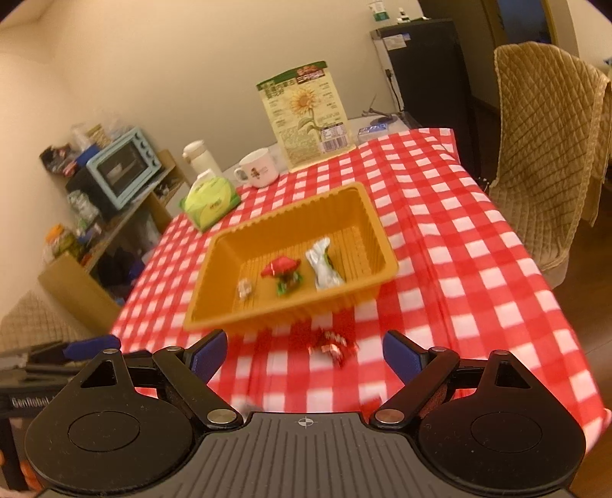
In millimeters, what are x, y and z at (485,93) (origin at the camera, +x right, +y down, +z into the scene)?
(1890, -1794, 2152)

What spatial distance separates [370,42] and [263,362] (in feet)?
4.432

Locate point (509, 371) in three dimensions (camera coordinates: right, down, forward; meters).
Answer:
(0.065, 0.034, 0.069)

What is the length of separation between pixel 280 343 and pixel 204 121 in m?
1.370

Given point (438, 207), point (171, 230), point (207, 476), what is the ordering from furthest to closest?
point (171, 230) > point (438, 207) > point (207, 476)

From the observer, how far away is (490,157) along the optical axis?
1.709 metres

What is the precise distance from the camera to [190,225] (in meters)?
0.774

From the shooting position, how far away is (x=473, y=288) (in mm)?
297

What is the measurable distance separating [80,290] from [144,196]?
563mm

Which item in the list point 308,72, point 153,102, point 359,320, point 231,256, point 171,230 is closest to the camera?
point 359,320

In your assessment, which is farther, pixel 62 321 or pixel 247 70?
pixel 247 70

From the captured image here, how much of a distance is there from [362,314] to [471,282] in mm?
143

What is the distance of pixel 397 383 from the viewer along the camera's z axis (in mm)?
262

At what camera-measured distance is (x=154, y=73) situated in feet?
3.577

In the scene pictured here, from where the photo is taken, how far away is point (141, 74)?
1.080 metres

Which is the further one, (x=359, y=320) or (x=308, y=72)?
(x=308, y=72)

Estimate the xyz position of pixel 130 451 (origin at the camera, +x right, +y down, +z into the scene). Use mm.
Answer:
(-34, 36, 39)

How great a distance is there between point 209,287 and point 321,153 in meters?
0.474

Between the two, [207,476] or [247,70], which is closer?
[207,476]

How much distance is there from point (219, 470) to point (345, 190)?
43.6 centimetres

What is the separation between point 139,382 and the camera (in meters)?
0.079

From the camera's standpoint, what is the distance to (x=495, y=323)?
0.257 m

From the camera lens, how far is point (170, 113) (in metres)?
1.256
